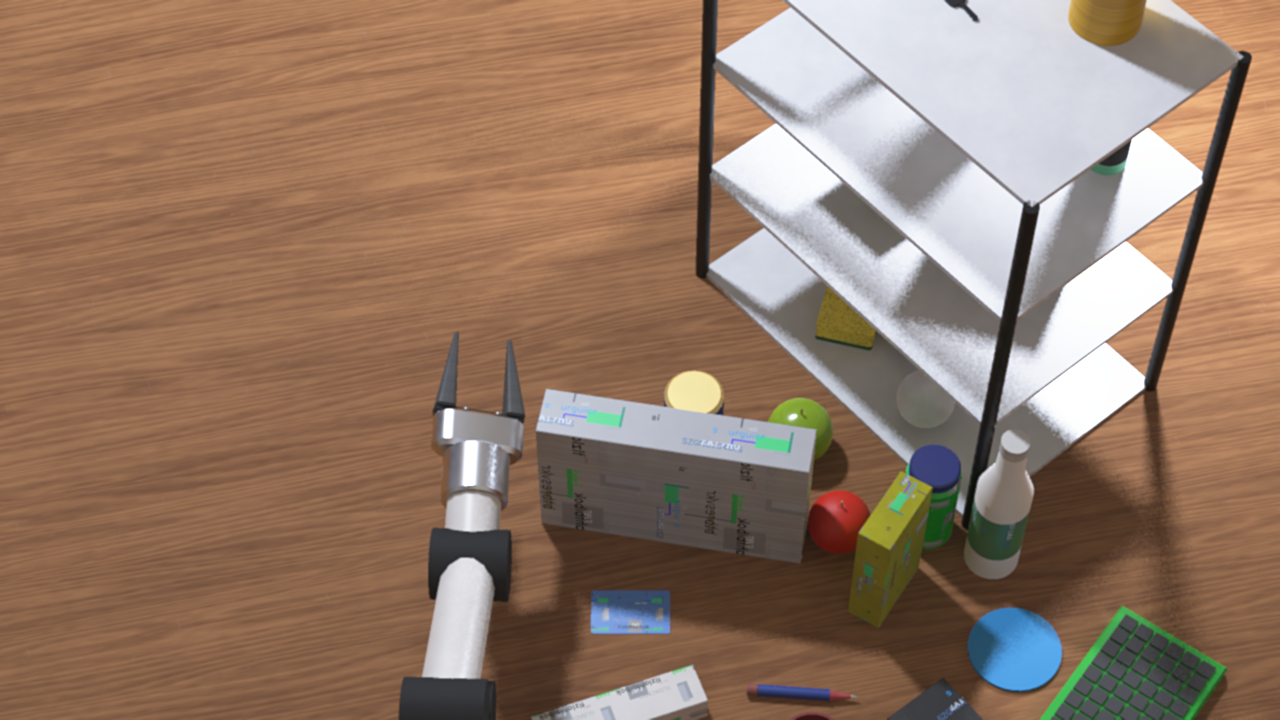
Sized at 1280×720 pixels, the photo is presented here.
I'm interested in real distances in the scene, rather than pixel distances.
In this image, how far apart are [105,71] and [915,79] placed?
3.996 feet

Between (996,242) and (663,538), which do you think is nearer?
(996,242)

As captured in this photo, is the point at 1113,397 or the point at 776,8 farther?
the point at 776,8

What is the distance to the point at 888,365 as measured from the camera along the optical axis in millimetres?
2962

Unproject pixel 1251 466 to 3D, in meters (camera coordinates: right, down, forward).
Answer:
(0.694, 0.121, 2.889)

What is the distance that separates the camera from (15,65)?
324.0 centimetres

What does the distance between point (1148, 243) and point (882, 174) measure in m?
0.563

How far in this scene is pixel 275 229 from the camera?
10.130ft

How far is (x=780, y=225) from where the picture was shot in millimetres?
2844

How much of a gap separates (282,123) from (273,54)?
0.384 feet

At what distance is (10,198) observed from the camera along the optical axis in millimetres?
3116

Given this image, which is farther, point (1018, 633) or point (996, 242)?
point (1018, 633)

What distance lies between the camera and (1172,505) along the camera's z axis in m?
2.860

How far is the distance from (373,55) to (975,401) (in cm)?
98.3

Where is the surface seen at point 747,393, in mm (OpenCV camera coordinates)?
(124, 39, 2948)

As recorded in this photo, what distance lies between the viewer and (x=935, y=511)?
2.755 m

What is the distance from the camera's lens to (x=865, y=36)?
2505 millimetres
